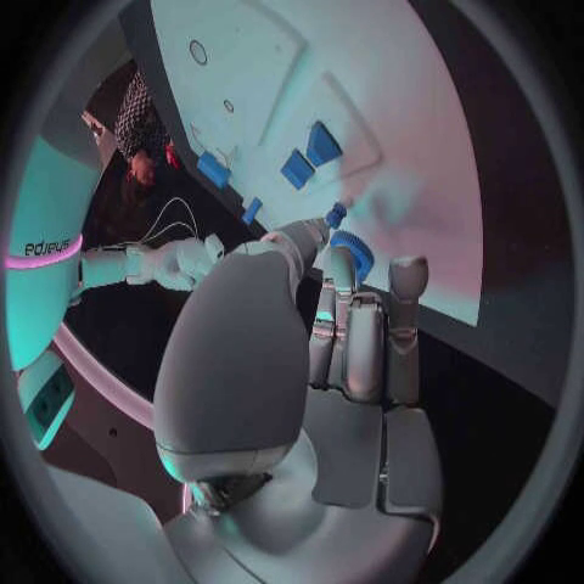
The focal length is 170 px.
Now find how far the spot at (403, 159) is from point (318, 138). approximately 5.4 cm
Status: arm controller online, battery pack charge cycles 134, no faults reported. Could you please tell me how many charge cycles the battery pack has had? 134 cycles
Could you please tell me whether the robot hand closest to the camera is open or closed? Its thumb and fingers are partly curled, with a small blue part held at the fingertips.
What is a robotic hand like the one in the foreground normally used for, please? Grasping and handling objects.
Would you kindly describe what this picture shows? A wrist camera view shows a grey robotic hand near a pale table with several blue parts on it, with another robot hand and a person's patterned clothing off to the left.
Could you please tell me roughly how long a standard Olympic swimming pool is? A standard Olympic swimming pool is 50 metres long.
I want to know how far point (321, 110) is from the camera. approximately 7.7 cm
